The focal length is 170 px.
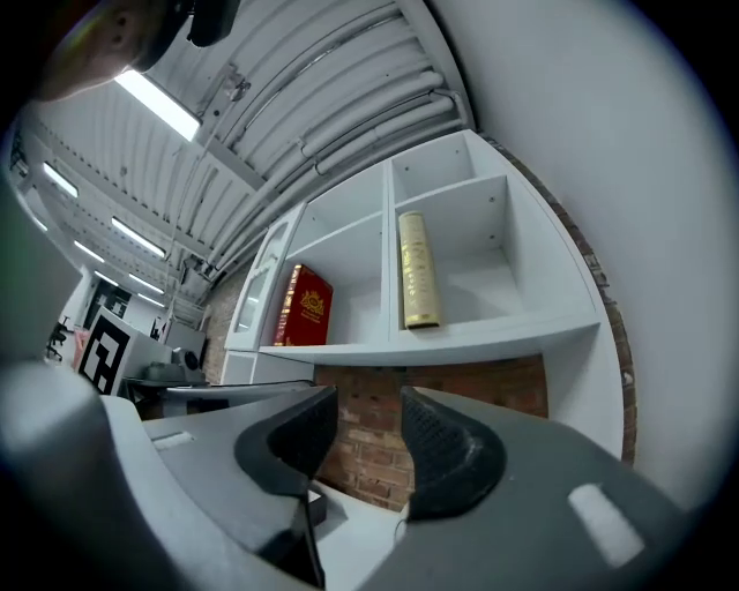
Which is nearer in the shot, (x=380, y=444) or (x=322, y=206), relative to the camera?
(x=380, y=444)

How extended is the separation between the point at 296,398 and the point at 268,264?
65.5cm

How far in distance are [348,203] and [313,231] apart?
19.6 centimetres

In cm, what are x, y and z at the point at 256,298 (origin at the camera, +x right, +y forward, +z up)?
(-40.3, 56.4, -0.3)

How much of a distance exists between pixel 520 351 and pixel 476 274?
0.263 meters

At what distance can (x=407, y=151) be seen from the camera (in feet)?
1.616

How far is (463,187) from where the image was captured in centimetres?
31.1

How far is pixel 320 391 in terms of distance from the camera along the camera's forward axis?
92mm

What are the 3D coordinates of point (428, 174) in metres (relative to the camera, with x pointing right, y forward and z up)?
(0.219, 0.547, 0.452)

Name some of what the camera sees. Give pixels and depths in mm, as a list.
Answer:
- red book (304, 306): 524 mm
- beige book (417, 271): 255 mm

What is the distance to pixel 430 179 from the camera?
561 millimetres

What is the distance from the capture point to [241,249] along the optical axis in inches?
75.87

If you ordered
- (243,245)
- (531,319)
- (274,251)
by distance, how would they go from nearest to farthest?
(531,319), (274,251), (243,245)

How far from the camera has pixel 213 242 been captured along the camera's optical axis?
2.373 metres

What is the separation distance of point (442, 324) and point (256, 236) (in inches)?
85.33

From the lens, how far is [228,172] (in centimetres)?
117.4

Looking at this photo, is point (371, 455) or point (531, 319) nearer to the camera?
point (531, 319)

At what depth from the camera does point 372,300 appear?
0.612m
